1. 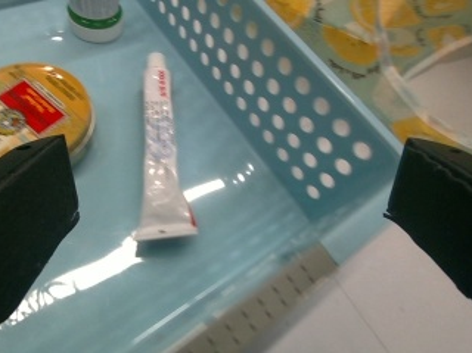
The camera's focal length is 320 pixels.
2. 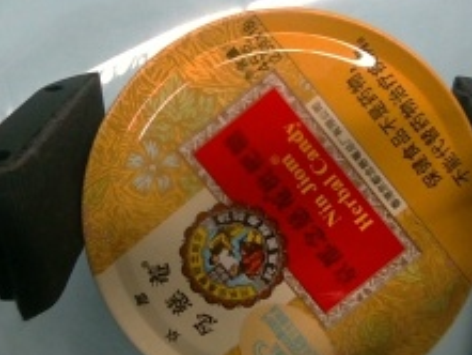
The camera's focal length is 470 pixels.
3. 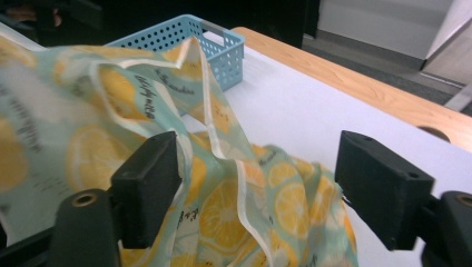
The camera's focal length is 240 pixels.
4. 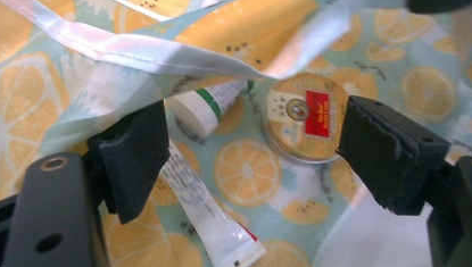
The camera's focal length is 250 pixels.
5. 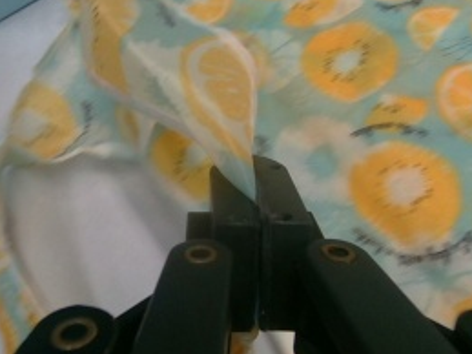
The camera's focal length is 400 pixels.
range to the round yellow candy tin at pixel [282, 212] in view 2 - 73 mm
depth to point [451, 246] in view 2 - 74 mm
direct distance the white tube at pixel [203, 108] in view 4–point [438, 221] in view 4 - 126 mm
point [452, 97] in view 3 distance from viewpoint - 1314 mm
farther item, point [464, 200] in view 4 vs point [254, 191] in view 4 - point [254, 191] in view 4
